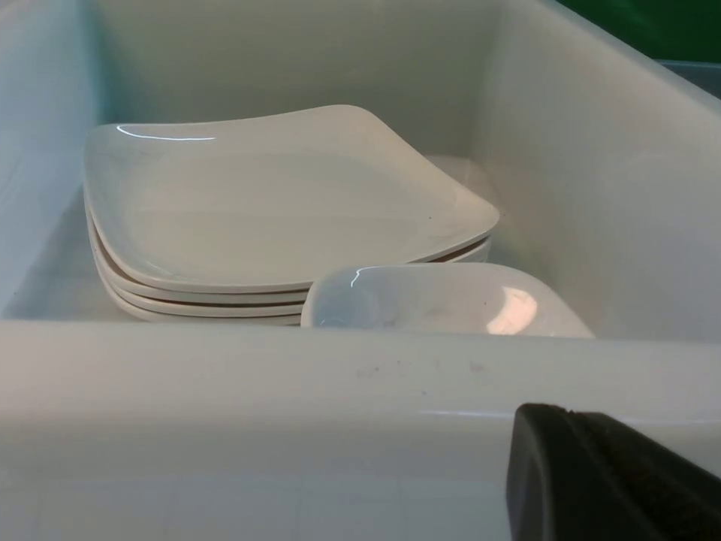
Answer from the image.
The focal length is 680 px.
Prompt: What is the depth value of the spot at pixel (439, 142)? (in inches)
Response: 24.6

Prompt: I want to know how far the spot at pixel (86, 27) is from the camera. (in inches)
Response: 20.8

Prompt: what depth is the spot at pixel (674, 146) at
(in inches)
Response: 13.3

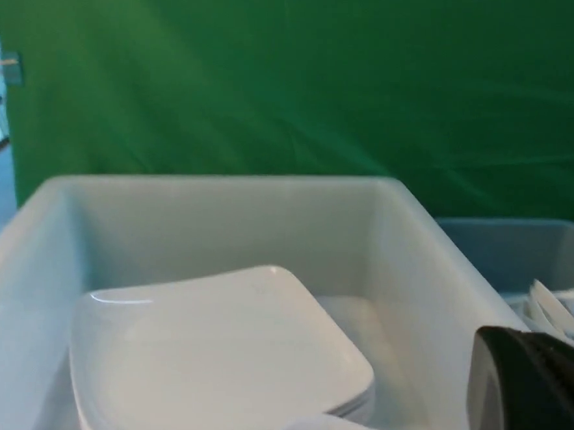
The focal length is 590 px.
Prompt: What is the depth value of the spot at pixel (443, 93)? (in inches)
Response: 26.0

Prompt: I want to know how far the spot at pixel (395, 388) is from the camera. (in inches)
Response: 21.9

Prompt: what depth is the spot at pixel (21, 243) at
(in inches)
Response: 20.1

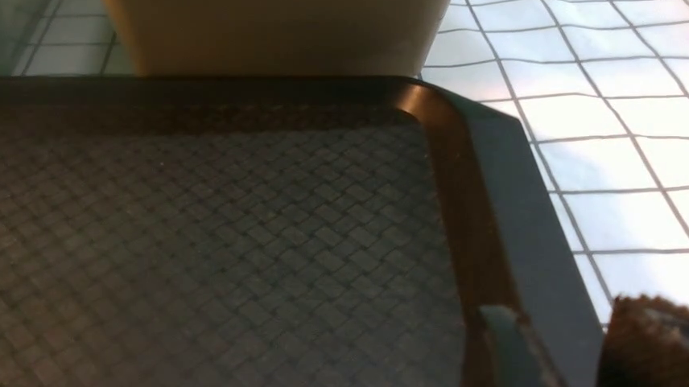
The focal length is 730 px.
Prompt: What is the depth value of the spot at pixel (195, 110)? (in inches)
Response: 15.8

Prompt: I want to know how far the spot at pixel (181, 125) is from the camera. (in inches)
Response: 15.4

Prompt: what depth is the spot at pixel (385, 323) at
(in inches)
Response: 11.4

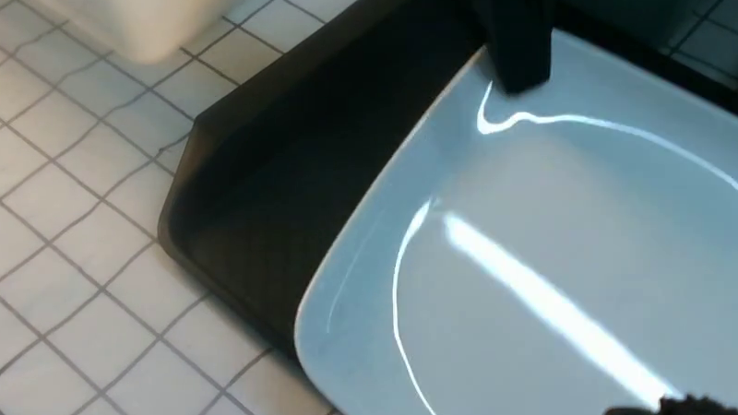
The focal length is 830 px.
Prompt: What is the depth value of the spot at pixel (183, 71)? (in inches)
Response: 21.8

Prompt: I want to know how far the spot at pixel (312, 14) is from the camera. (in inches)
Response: 23.0

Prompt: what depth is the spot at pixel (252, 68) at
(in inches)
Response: 21.8

